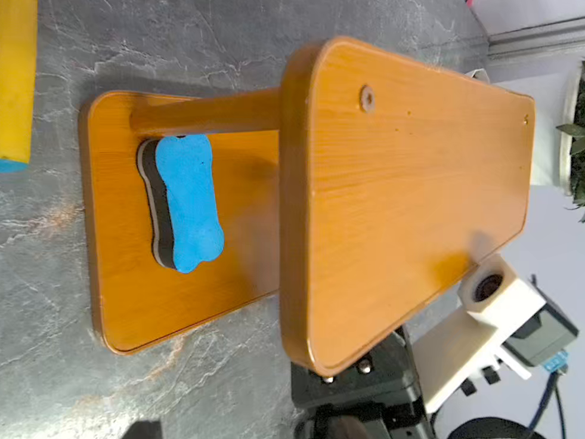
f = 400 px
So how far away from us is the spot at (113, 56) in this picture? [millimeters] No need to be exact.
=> 203 millimeters
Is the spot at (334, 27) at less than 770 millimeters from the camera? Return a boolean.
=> True
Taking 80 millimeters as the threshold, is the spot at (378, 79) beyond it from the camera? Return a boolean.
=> True
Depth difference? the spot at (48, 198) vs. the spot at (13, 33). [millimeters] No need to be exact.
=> 35 millimeters
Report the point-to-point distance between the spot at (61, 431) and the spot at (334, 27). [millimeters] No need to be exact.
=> 350 millimeters
